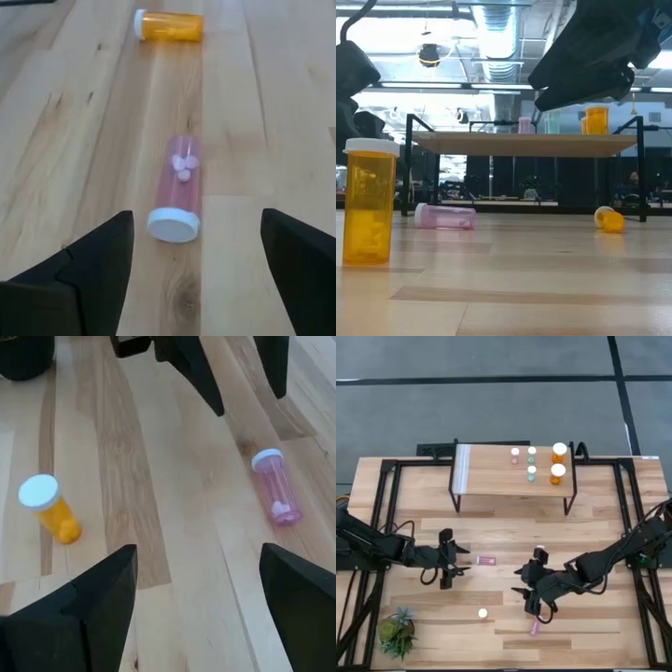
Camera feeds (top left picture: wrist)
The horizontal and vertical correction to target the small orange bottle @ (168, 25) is 1 cm to the left and 9 cm up.
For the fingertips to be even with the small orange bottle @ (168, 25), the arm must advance 22 cm.
